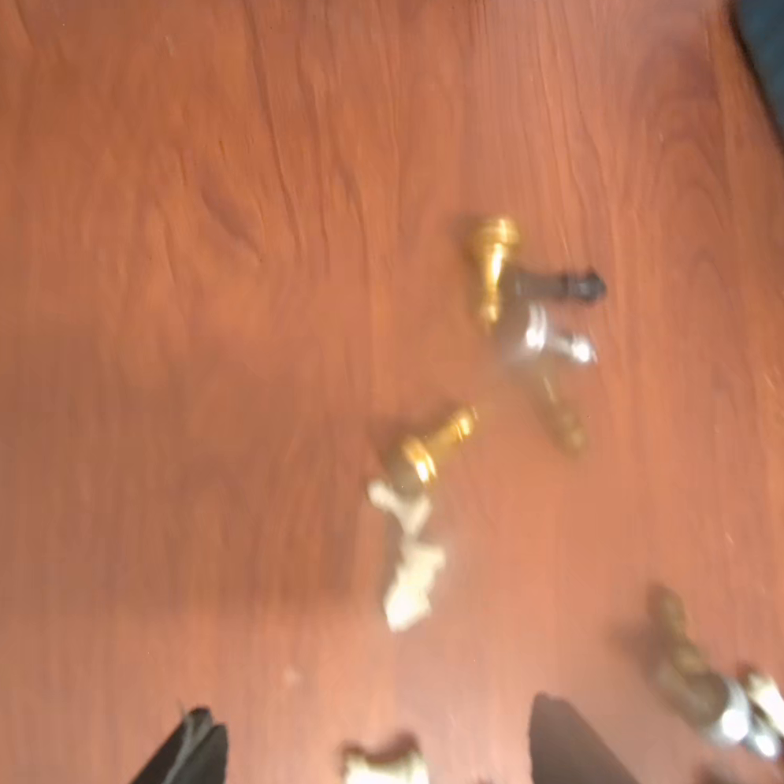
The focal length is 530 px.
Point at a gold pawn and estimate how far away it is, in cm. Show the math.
Position in the image: (423, 453)
Edges: (395, 490), (461, 408)
Apparent size = √((461 - 395)² + (490 - 408)²) = 105 px
Physical size ≈ 4.2 cm
Depth = focal length × physical size / apparent size = 530 × 4.2 / 105 = 21.2 cm
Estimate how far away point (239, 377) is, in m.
0.211
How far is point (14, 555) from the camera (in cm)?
18.6
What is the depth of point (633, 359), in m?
0.242
